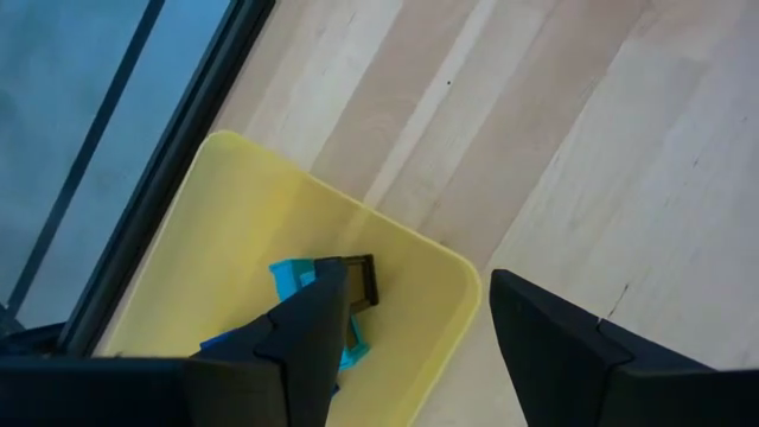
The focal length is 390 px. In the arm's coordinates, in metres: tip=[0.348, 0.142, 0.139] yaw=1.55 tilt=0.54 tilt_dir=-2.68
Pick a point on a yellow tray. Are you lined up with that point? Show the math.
Yellow tray: at (256, 214)
Spot straight below the gripper: (460, 273)
Offset right in the image ≈ -0.153 m
Offset up in the image ≈ 0.046 m
Image right, in the arm's axes = (cos(yaw), sin(yaw)) = (cos(1.55), sin(1.55)) = (0.021, 1.000)
Image up, in the arm's axes = (-sin(yaw), cos(yaw)) = (-1.000, 0.021)
Move = offset right × image right + offset up × image up = -0.153 × (0.021, 1.000) + 0.046 × (-1.000, 0.021) = (-0.049, -0.152) m
New position = tip + move = (0.348, 0.142) + (-0.049, -0.152) = (0.299, -0.010) m
Length of the move = √((-0.049)² + (-0.152)²) = 0.160 m
Lined up (within 0.02 m)? 0.160 ≥ 0.02, so no
